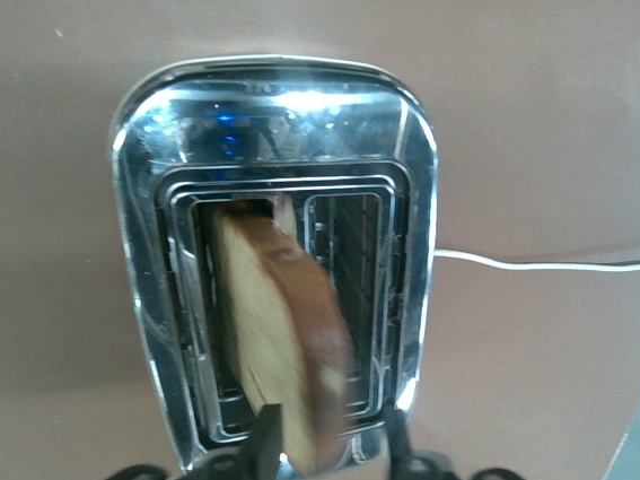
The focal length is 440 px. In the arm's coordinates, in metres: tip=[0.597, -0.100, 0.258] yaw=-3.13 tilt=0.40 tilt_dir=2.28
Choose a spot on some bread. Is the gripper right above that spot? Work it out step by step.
Bread: pixel (287, 339)
Going straight down, the gripper lands at: (331, 421)
Gap right in the image ≈ -0.013 m
Gap up in the image ≈ 0.030 m
Image right, in the arm's axes = (cos(yaw), sin(yaw)) = (cos(-3.13), sin(-3.13)) = (-1.000, -0.012)
Image up, in the arm's axes = (-sin(yaw), cos(yaw)) = (0.012, -1.000)
Move = gap right × image right + gap up × image up = -0.013 × (-1.000, -0.012) + 0.030 × (0.012, -1.000) = (0.013, -0.030) m
Target = tip + move = (0.597, -0.100) + (0.013, -0.030) = (0.610, -0.130) m
Length of the move = √(0.013² + (-0.030)²) = 0.033 m
Lined up (within 0.02 m)? 0.033 ≥ 0.02, so no
